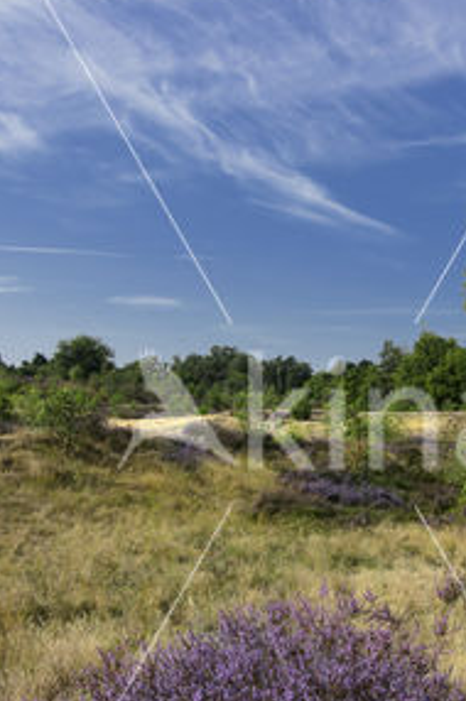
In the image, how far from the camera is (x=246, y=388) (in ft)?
90.1

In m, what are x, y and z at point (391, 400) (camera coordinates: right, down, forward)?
(6.88, 2.22, 29.87)

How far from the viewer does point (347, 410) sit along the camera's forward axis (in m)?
25.3

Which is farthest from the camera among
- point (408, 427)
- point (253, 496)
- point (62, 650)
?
point (408, 427)

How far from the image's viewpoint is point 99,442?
2105 cm

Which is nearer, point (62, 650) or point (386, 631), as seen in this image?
point (386, 631)

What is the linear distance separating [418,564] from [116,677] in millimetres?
7612

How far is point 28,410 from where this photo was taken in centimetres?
2131

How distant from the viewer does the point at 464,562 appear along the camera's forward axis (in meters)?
9.22

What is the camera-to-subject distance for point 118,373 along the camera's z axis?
33.8m

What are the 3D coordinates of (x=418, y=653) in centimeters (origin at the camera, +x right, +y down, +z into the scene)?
(106, 174, 383)

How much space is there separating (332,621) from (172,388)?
2597cm

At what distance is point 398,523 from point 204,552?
5.39 metres

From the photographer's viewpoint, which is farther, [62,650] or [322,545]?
[322,545]

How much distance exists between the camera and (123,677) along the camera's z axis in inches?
139

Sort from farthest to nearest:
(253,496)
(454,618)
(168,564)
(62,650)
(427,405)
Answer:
1. (427,405)
2. (253,496)
3. (168,564)
4. (454,618)
5. (62,650)

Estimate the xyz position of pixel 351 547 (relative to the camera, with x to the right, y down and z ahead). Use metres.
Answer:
(2.12, 3.51, 12.10)

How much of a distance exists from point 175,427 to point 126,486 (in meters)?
6.73

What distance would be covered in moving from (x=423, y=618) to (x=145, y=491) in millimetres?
11504

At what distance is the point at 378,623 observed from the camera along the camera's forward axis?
4.09 metres

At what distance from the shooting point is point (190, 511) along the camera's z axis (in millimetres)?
15841

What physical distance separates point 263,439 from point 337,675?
73.3ft

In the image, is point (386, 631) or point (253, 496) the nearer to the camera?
point (386, 631)
